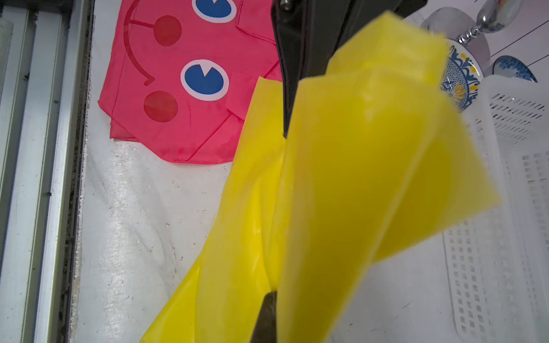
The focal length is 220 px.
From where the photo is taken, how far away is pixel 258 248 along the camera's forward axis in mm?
116

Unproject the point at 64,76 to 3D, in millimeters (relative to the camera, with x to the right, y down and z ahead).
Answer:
(-229, -96, 252)

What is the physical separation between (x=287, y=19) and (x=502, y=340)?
37.2 centimetres

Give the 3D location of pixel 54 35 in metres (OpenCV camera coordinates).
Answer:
(-0.246, -0.141, 0.261)

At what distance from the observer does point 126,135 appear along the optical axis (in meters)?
0.250

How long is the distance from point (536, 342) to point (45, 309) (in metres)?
0.465

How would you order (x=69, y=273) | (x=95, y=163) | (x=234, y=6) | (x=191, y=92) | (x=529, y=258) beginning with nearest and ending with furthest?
(x=69, y=273) → (x=95, y=163) → (x=191, y=92) → (x=234, y=6) → (x=529, y=258)

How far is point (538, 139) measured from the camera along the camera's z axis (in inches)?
14.13

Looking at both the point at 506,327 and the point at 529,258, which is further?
the point at 529,258

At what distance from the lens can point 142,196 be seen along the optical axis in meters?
0.239

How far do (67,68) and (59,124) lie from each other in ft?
0.203

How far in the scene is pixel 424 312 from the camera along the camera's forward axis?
0.287 m

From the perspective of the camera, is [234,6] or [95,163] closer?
[95,163]

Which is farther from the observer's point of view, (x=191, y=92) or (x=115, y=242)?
(x=191, y=92)

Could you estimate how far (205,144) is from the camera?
26.6 centimetres

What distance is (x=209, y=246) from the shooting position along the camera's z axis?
22.2cm

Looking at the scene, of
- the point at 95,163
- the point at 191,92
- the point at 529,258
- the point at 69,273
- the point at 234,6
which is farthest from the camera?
the point at 529,258

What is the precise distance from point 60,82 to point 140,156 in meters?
0.112

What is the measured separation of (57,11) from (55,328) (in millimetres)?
312

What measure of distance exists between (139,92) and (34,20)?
13.3cm

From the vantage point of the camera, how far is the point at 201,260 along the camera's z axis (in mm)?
228

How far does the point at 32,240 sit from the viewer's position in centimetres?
20.8

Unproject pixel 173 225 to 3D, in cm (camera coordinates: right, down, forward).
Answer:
(-10.8, 5.5, 23.9)
